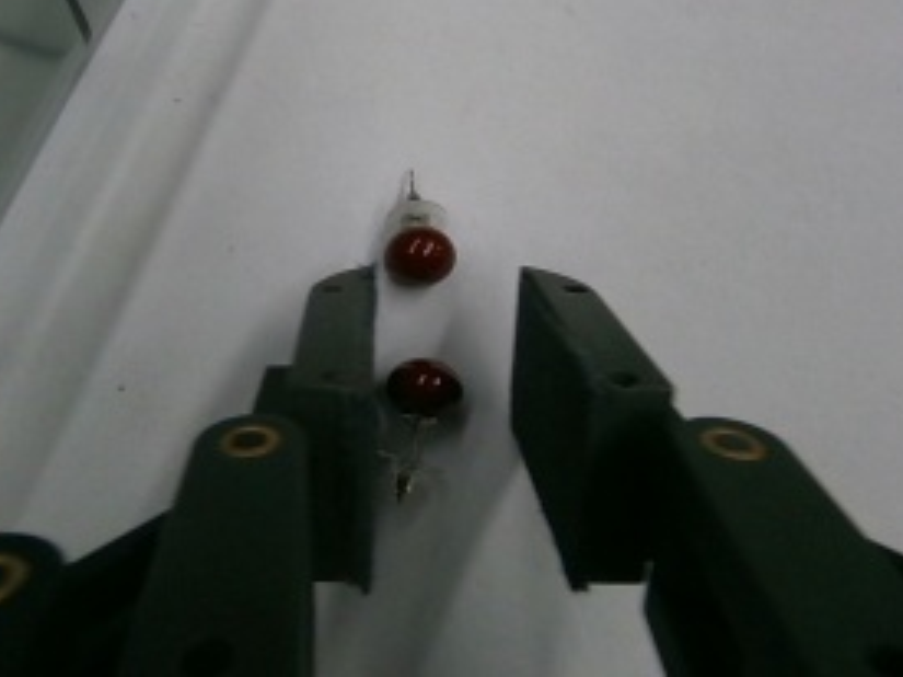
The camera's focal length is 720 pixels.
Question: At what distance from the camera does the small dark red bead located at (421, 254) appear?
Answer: about 11.0 centimeters

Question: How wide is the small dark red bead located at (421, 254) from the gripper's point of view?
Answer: about 1.1 centimeters

